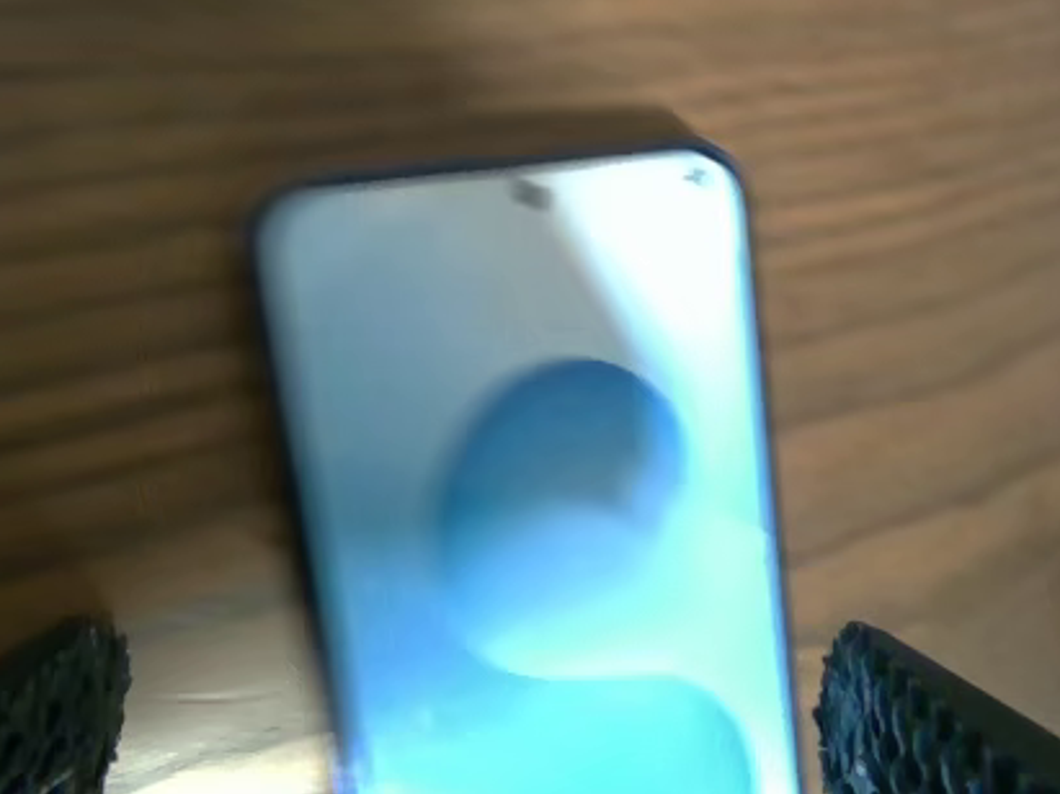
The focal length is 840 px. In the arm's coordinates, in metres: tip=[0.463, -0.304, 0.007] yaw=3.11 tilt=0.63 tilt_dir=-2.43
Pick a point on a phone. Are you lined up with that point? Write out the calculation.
Phone: pixel (509, 302)
Going straight down, the gripper lands at: (406, 624)
Offset right in the picture ≈ 0.014 m
Offset up in the picture ≈ 0.042 m
Picture right, in the arm's axes = (cos(yaw), sin(yaw)) = (cos(3.11), sin(3.11)) = (-1.000, 0.032)
Picture up, in the arm's axes = (-sin(yaw), cos(yaw)) = (-0.032, -1.000)
Move = offset right × picture right + offset up × picture up = 0.014 × (-1.000, 0.032) + 0.042 × (-0.032, -1.000) = (-0.015, -0.042) m
Target = tip + move = (0.463, -0.304) + (-0.015, -0.042) = (0.448, -0.346) m
Length of the move = √((-0.015)² + (-0.042)²) = 0.045 m
Lined up (within 0.02 m)? 0.045 ≥ 0.02, so no
